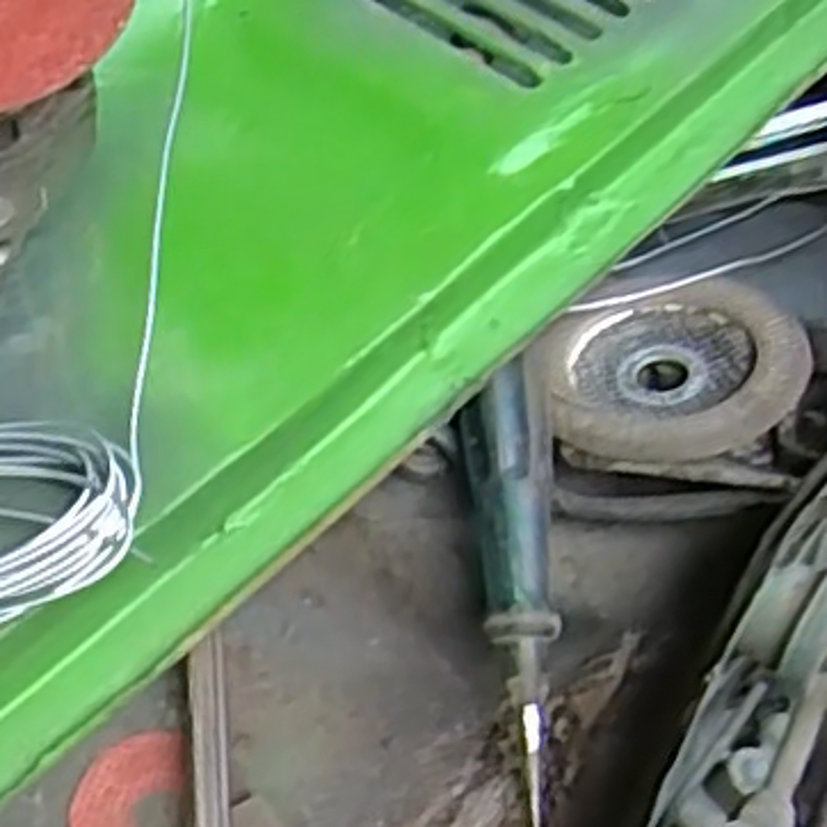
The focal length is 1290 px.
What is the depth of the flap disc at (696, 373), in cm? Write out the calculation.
Opposite edges: (551, 418), (811, 342)
Physical size ≈ 8.5 cm
Size in the image = sqrt((811 - 551)^2 + (418 - 342)^2) = 271 px
Distance = focal length * physical size / size in the image = 1290 * 8.5 / 271 = 40.5 cm
